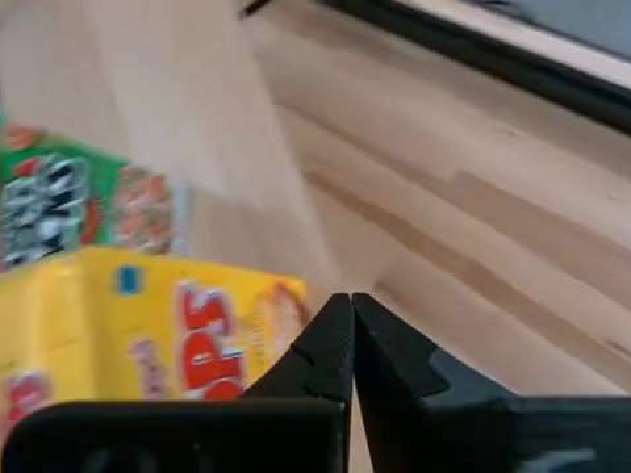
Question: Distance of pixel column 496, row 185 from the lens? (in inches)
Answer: 12.2 inches.

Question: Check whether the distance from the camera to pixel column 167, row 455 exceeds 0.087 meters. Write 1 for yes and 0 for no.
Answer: 0

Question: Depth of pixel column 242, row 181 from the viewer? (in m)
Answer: 0.217 meters.

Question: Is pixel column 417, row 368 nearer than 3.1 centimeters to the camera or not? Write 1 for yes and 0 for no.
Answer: 0

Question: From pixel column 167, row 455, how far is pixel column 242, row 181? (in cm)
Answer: 18.8 centimeters.

